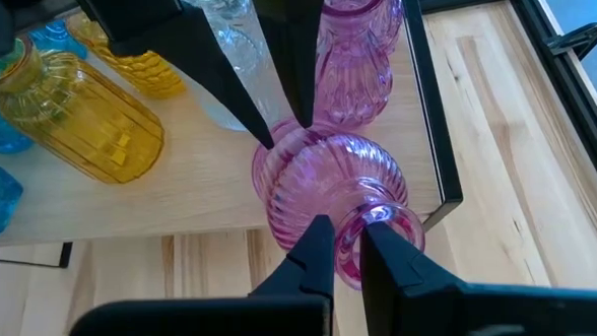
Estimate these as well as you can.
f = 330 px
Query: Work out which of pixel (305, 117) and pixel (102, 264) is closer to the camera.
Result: Pixel (305, 117) sits closer.
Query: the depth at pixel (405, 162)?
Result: Pixel (405, 162) sits about 24.2 cm away.
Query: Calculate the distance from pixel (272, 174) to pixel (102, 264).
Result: Around 34.8 cm.
